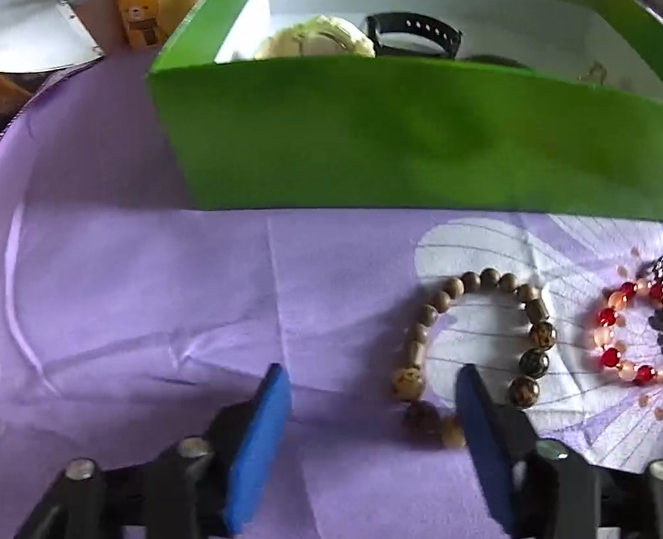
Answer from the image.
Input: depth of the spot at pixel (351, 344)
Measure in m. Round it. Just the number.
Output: 0.14
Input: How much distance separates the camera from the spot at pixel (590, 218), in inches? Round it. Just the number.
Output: 6
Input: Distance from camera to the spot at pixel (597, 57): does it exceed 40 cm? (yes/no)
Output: no
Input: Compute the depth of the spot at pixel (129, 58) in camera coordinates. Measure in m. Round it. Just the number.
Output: 0.25
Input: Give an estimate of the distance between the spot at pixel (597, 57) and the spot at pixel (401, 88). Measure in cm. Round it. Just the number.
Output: 26
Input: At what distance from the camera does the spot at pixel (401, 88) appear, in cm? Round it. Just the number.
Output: 11
